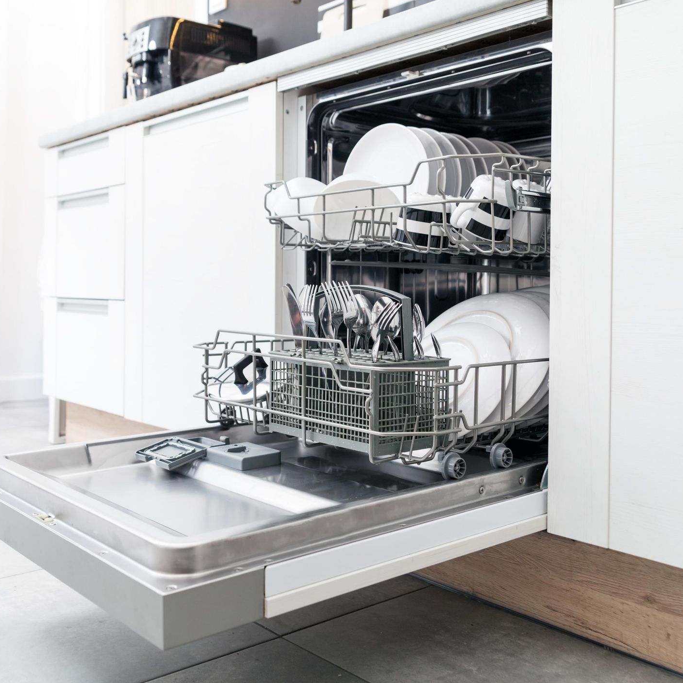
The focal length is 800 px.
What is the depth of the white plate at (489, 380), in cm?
119.3
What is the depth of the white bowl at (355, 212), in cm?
126.2
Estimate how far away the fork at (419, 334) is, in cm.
106.3
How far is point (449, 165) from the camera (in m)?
1.41
